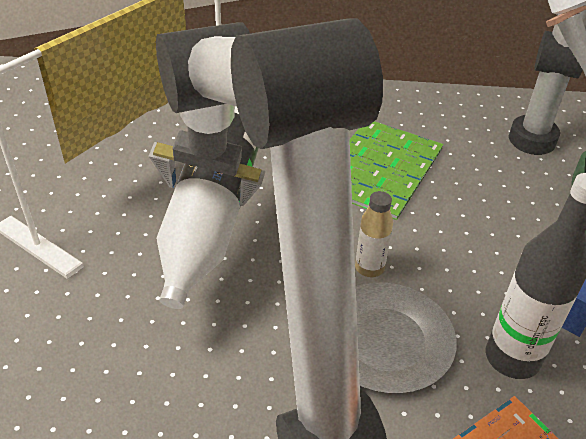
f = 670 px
(1) Taking depth into account, what's the distance between the plate at (401, 338) and the spot at pixel (365, 111)?
Solution: 0.504m
(2) the depth at the bottle at (544, 286)?
Solution: It's 0.741m away.
(3) depth of the plate at (401, 338)
Solution: Looks like 0.895m.
(4) The spot at pixel (518, 133) or the spot at pixel (365, 111): which one is nearer the camera?
Solution: The spot at pixel (365, 111) is the nearer one.
(5) How far is the spot at pixel (369, 209) from where the picture was taken?
Solution: About 0.917m.
(6) distance from camera to the spot at pixel (184, 209)?
Solution: Depth: 0.837m.
(7) What's the distance from my viewpoint to the spot at pixel (426, 345)?
Solution: 0.887m.
